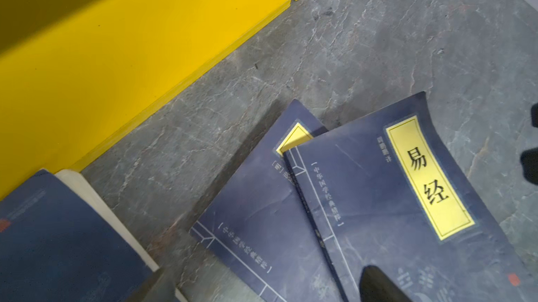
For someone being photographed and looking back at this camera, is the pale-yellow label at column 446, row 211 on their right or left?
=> left
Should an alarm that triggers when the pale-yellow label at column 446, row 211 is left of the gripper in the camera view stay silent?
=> yes
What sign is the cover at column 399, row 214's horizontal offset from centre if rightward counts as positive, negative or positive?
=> positive
